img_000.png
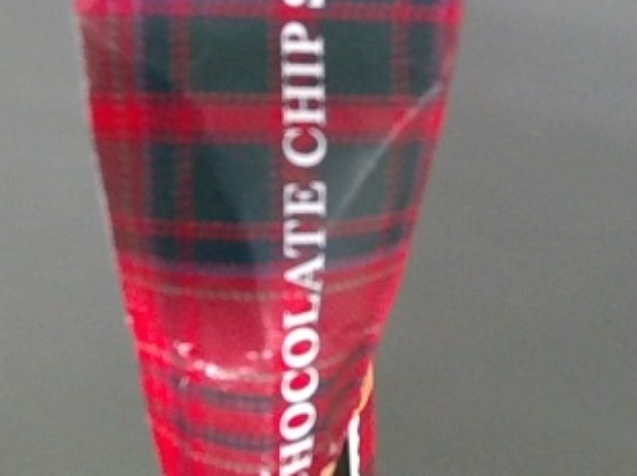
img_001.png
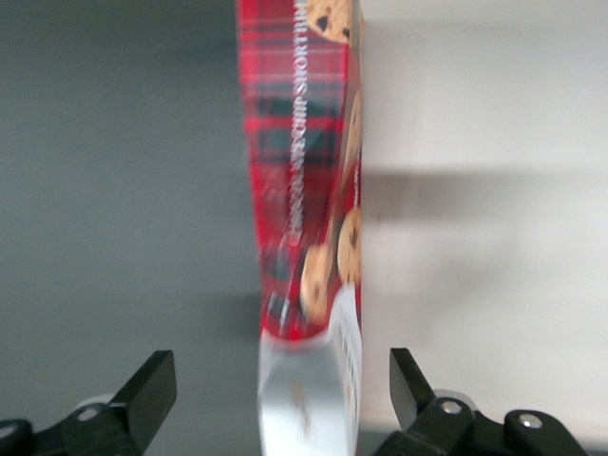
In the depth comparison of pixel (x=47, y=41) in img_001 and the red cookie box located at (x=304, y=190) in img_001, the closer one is the red cookie box located at (x=304, y=190) in img_001.
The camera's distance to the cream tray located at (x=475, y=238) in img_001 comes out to 20.7 centimeters.
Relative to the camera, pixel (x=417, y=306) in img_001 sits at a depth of 22.0 centimeters.
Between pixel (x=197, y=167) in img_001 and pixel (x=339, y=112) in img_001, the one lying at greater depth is pixel (x=197, y=167) in img_001.
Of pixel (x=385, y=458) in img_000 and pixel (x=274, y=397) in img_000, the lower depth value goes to pixel (x=274, y=397) in img_000.
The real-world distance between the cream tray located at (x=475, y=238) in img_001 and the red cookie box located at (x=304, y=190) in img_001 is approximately 14.2 centimeters.
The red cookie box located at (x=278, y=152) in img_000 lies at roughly 8.0 centimeters from the camera.
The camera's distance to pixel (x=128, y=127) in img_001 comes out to 21.7 centimeters.
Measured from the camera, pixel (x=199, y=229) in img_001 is 22.5 centimeters away.
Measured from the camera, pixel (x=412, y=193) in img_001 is 20.6 centimeters away.
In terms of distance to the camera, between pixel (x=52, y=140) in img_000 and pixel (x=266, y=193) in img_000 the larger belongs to pixel (x=52, y=140) in img_000.
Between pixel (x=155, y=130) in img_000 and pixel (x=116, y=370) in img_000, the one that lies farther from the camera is pixel (x=116, y=370) in img_000.
